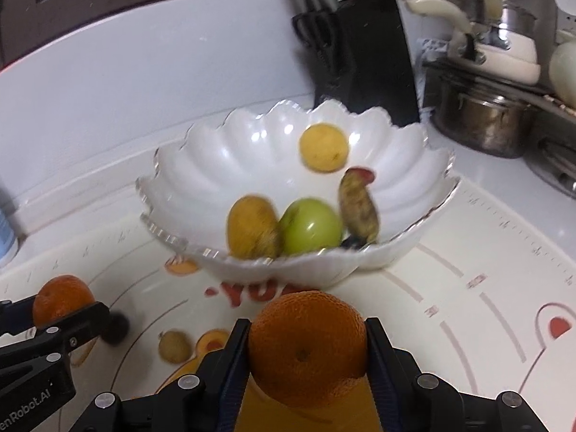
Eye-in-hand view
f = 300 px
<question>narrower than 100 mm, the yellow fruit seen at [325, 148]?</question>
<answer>Yes.</answer>
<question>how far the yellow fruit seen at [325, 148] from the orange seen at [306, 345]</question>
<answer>24.8 cm.</answer>
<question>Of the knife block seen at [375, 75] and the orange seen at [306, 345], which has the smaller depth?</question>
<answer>The orange.</answer>
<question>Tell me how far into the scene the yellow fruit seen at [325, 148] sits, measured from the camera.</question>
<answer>30.2 cm.</answer>
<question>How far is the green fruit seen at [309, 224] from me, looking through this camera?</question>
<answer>20.2 cm.</answer>
